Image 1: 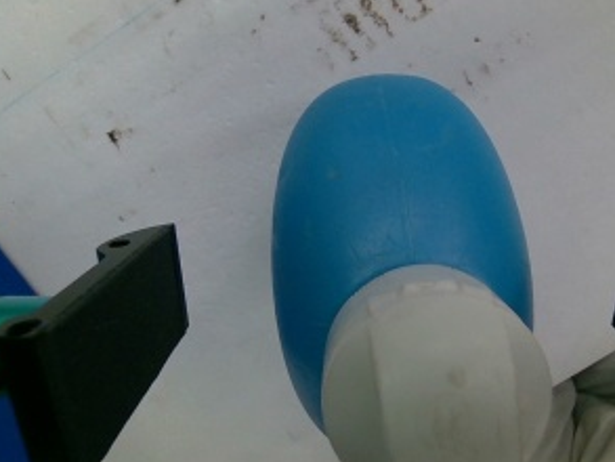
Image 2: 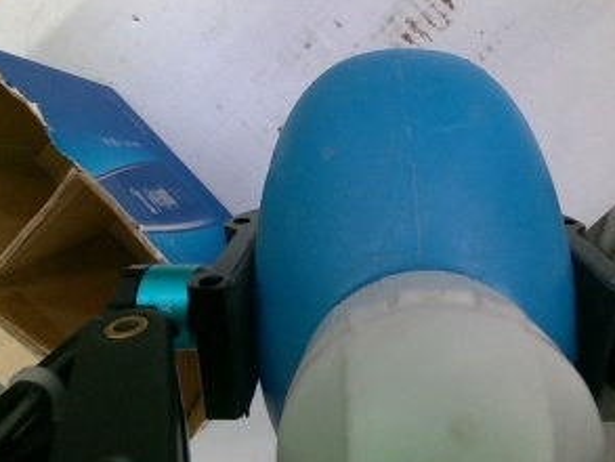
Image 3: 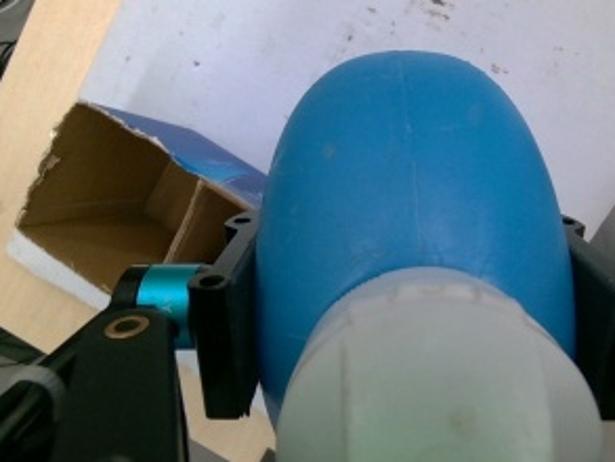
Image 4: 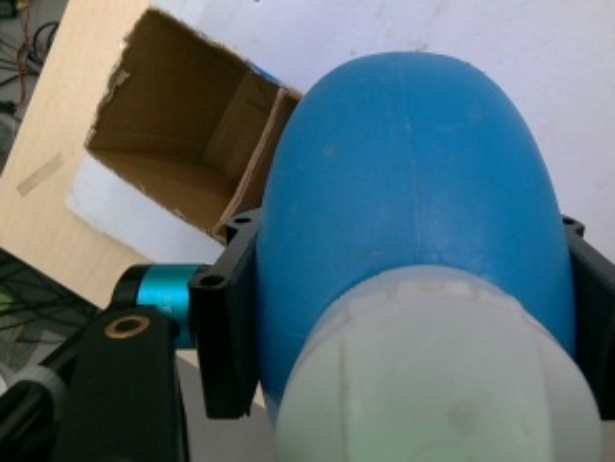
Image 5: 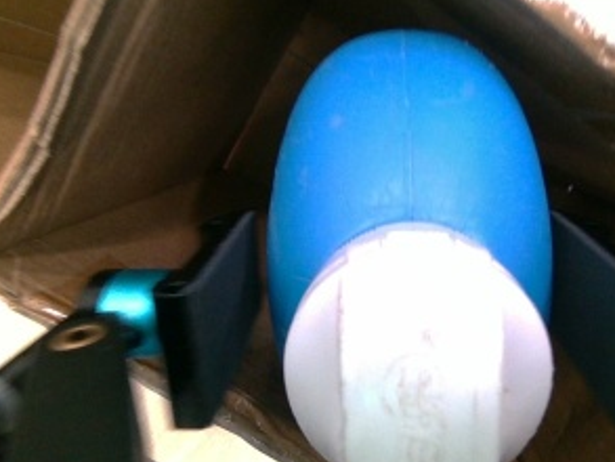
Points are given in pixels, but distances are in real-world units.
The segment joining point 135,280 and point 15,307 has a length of 3 centimeters.
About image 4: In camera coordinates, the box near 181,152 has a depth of 40 centimeters.
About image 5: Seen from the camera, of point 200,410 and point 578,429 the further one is point 578,429.
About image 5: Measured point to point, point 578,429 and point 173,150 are 15 centimeters apart.
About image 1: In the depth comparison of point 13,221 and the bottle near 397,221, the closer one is the bottle near 397,221.
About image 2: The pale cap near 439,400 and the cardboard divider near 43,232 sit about 29 centimeters from each other.
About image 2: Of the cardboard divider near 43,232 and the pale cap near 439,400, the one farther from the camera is the cardboard divider.
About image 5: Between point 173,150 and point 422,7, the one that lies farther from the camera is point 173,150.
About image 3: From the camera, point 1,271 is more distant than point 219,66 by 9 centimeters.
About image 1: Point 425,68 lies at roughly 23 centimeters from the camera.
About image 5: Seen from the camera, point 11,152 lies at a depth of 14 centimeters.
